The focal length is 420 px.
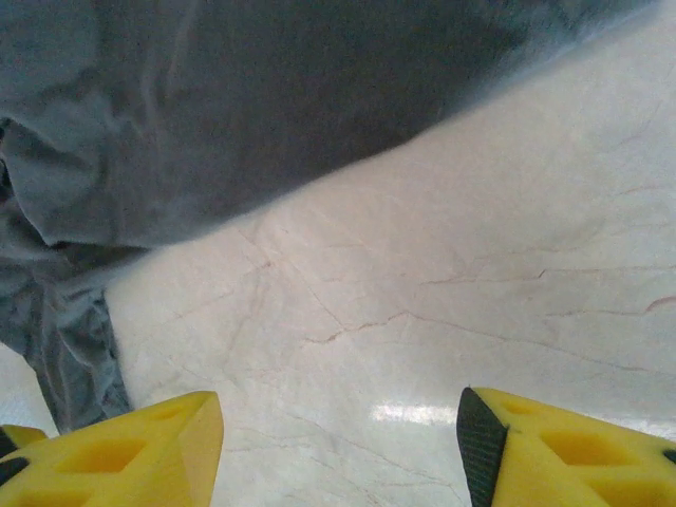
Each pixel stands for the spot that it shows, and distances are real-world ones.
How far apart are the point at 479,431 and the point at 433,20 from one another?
0.144 m

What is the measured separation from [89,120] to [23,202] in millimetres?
89

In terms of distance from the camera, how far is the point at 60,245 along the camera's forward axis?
0.316 meters

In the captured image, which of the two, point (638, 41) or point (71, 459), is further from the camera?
point (638, 41)

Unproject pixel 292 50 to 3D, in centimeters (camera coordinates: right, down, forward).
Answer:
(-1.9, -9.5, 19.2)

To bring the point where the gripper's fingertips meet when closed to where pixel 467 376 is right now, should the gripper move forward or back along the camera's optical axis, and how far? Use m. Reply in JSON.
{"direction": "forward", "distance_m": 0.087}

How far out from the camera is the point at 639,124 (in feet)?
0.436

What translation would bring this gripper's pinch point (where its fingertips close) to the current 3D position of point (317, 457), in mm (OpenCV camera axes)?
(-11, 82, 146)

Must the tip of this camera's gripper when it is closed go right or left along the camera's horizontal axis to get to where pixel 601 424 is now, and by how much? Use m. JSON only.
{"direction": "right", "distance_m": 0.045}

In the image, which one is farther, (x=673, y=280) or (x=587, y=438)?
(x=673, y=280)

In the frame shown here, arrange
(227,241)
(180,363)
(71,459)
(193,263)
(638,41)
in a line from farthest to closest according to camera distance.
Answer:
(180,363) > (193,263) > (227,241) > (638,41) > (71,459)

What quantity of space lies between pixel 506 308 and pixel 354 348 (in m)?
0.078

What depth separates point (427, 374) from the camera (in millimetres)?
190

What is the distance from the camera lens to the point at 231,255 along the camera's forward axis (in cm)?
24.6

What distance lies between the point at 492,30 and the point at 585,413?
0.146 metres

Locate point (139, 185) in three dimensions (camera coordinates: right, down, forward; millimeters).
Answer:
(-124, -45, 266)

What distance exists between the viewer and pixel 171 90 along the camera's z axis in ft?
0.777

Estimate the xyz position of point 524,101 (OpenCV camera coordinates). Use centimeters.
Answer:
(6.9, -5.5, 14.9)

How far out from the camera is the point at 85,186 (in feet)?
0.964

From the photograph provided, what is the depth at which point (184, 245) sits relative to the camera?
26.9 cm

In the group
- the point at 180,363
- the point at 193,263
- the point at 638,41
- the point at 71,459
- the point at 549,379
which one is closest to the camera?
the point at 71,459

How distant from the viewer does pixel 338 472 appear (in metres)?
0.232

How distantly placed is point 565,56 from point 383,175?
79 millimetres

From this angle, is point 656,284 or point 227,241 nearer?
point 656,284

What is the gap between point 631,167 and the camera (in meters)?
0.136

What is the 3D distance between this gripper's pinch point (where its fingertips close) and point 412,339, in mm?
105

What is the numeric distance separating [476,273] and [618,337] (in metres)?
0.054
